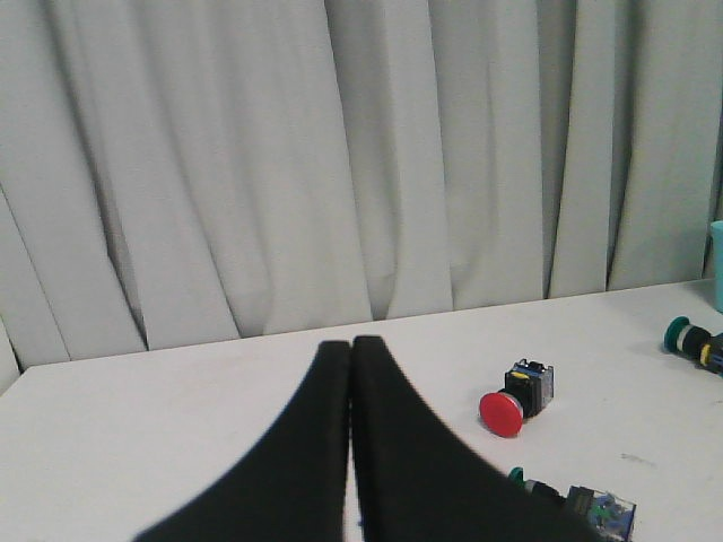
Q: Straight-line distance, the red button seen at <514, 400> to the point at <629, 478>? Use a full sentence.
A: The 3D distance between the red button seen at <514, 400> and the point at <629, 478> comes to 9.6 centimetres.
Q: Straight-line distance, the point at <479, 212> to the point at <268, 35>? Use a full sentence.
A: The 3D distance between the point at <479, 212> and the point at <268, 35> comes to 30.7 centimetres.
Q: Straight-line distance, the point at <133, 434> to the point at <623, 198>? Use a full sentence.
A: The 3D distance between the point at <133, 434> and the point at <623, 198> comes to 60.0 centimetres.
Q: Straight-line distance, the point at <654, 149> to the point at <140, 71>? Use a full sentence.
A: The 3D distance between the point at <654, 149> and the point at <140, 71> comes to 56.7 centimetres.
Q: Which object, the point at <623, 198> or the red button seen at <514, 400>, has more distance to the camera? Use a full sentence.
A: Checking the point at <623, 198> against the red button seen at <514, 400>, the farther from the camera turns out to be the point at <623, 198>.
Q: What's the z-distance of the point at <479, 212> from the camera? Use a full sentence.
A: From where the picture was taken, the point at <479, 212> is about 65.9 centimetres away.
